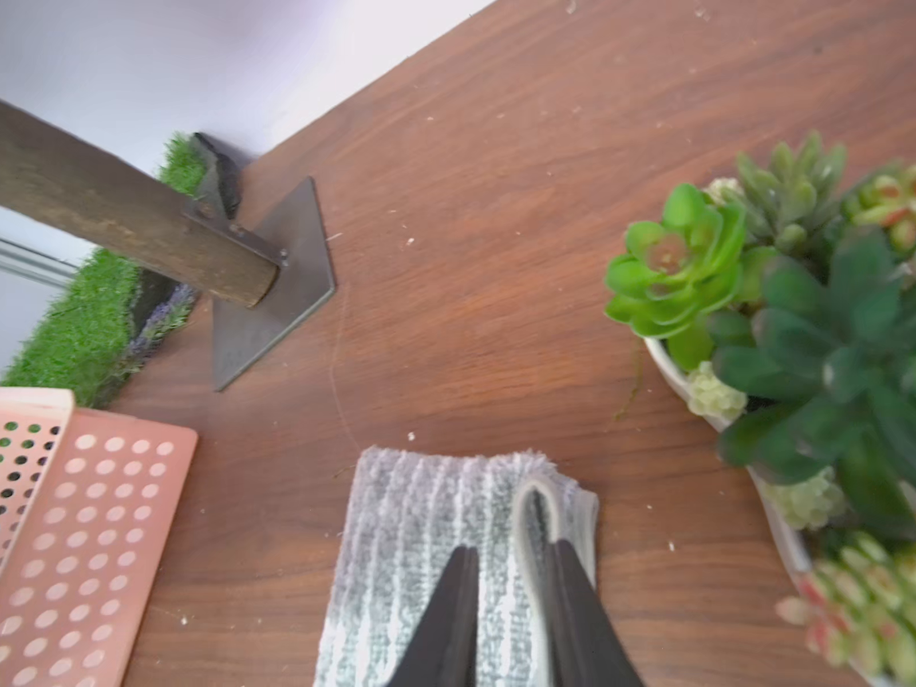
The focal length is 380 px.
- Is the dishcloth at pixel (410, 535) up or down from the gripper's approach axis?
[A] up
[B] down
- [B] down
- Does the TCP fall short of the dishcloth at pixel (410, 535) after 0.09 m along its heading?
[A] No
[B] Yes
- [A] No
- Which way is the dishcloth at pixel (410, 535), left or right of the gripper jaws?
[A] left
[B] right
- [A] left
